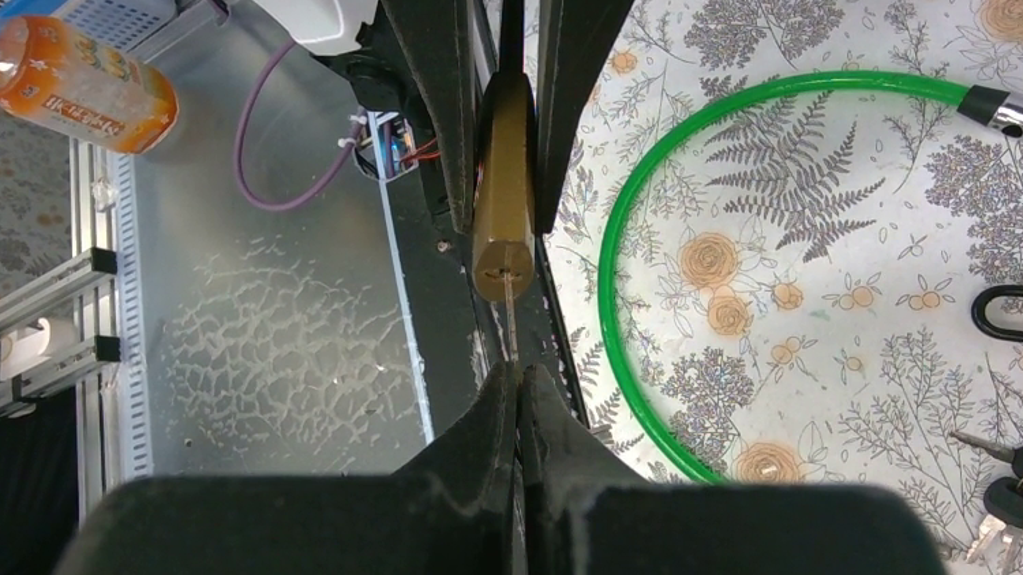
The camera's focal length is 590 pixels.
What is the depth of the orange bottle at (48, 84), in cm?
59.0
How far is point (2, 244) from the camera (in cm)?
172.7
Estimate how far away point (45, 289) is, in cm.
69.4
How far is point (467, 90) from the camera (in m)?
0.129
